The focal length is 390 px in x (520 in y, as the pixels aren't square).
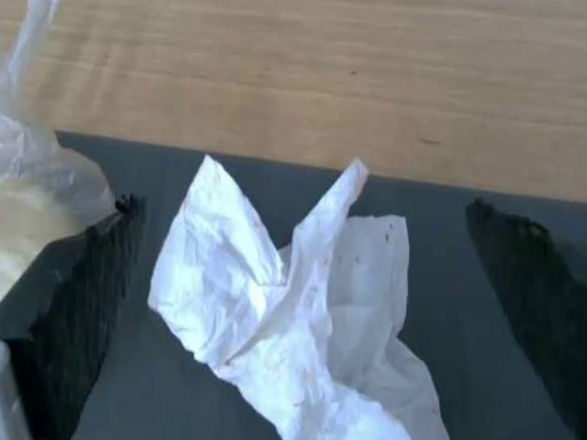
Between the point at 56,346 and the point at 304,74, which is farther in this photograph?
the point at 304,74

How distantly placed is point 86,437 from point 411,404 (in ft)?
0.412

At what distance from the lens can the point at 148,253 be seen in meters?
0.178

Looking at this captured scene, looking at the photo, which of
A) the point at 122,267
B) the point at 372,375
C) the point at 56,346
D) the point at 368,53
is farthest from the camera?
the point at 368,53

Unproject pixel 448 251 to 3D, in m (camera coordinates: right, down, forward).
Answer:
(0.077, 0.012, 0.197)

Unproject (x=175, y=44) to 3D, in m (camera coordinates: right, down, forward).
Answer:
(-0.073, -0.082, 0.238)

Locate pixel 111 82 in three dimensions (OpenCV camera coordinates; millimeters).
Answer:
(-106, -60, 223)

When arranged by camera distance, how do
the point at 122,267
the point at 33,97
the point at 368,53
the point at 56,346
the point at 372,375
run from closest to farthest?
1. the point at 56,346
2. the point at 122,267
3. the point at 372,375
4. the point at 33,97
5. the point at 368,53

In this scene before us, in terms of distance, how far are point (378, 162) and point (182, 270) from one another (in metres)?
0.117

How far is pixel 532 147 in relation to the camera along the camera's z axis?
234 millimetres

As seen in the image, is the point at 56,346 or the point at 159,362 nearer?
the point at 56,346

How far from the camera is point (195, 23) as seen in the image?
0.811 ft

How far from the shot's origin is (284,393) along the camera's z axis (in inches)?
5.55

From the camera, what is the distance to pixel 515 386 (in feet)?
0.573

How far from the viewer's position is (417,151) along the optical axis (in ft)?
0.735

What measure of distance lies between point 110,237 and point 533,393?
0.582ft

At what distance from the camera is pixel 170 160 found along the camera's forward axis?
201 millimetres

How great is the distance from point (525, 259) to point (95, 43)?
0.240 metres

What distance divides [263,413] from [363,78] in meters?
0.163

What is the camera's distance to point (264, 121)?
0.728ft

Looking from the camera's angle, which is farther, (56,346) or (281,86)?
(281,86)

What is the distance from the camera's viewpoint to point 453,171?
221 millimetres

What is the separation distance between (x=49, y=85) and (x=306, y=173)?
153mm
